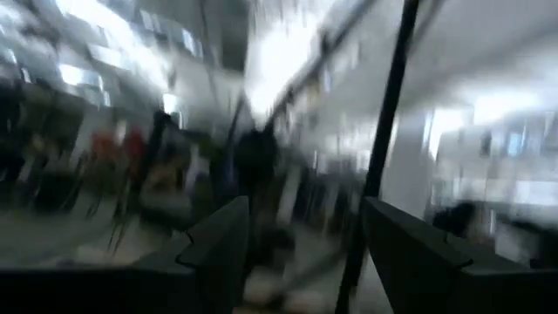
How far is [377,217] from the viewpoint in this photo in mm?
92

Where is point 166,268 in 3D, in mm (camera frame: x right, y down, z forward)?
(-23, 22, 57)

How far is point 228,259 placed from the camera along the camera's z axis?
7.9 centimetres

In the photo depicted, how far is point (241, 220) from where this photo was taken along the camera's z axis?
90 mm

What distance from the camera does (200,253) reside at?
6.4 centimetres

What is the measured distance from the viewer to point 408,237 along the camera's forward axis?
0.075 m

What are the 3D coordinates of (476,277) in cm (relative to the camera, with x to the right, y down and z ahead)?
(3.7, 2.2, 5.3)

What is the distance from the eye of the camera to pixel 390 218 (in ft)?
0.281

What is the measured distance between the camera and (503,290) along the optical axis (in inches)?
1.85

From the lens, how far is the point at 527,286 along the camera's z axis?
4.3cm

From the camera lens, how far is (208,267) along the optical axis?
0.064 meters

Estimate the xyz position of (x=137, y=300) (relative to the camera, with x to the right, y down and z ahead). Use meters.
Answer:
(-0.020, 0.019, 0.038)
